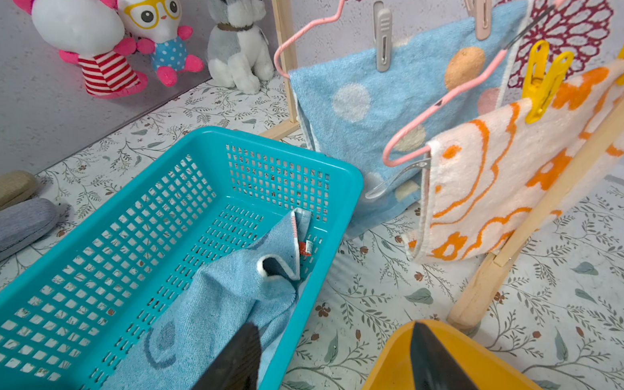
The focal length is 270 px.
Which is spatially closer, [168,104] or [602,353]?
[602,353]

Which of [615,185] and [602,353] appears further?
[615,185]

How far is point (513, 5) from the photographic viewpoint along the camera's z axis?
0.24m

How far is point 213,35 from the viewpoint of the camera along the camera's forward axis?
2.065 feet

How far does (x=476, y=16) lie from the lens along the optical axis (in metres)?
0.24

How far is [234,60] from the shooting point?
62.4 cm

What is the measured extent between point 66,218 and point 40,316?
23.3 centimetres

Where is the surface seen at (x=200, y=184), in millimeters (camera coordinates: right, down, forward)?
(-163, -16, 416)

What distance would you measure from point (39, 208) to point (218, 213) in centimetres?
25.3

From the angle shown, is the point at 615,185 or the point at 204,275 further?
the point at 615,185

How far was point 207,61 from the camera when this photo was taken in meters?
0.74

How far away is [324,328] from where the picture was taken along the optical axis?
0.32 metres

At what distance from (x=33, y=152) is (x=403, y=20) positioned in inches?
31.11

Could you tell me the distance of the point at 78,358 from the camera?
12.35 inches

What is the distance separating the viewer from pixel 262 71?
0.68 meters

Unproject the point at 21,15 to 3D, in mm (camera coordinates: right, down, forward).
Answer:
(-504, -293, 505)

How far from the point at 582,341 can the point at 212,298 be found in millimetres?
404

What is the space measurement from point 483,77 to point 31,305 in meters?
0.47

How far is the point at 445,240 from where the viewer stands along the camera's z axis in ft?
0.90

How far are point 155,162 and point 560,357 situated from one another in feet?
1.71

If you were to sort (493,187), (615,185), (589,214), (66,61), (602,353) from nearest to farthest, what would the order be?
(493,187) → (602,353) → (589,214) → (615,185) → (66,61)

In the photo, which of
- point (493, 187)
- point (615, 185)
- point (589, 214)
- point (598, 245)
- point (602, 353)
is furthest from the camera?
point (615, 185)

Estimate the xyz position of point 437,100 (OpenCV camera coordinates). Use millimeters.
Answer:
(142, -99, 288)
